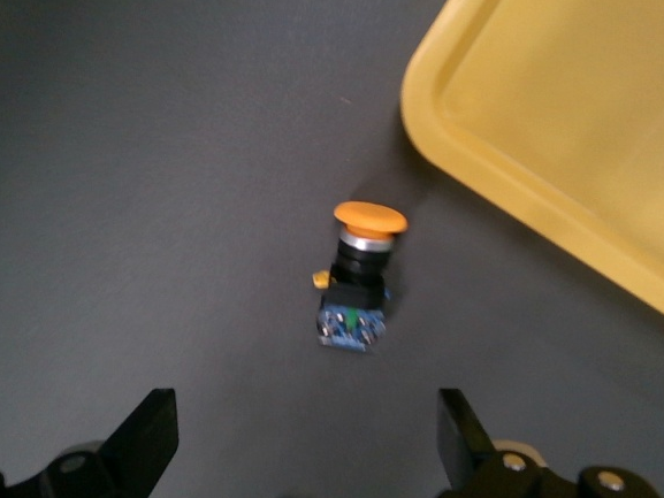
Question: In this picture, how far from the camera is the yellow plastic tray located at (555, 108)?
(A) 0.232 m (B) 0.041 m (C) 0.073 m (D) 0.130 m
Answer: A

Question: In this picture, how far from the camera is the orange-capped button located at (359, 274)?
(A) 0.358 m (B) 0.228 m (C) 0.146 m
Answer: B

Question: In this picture, how far from the camera is pixel (337, 201)?
(A) 0.528 m (B) 0.246 m (C) 0.168 m (D) 0.360 m
Answer: B

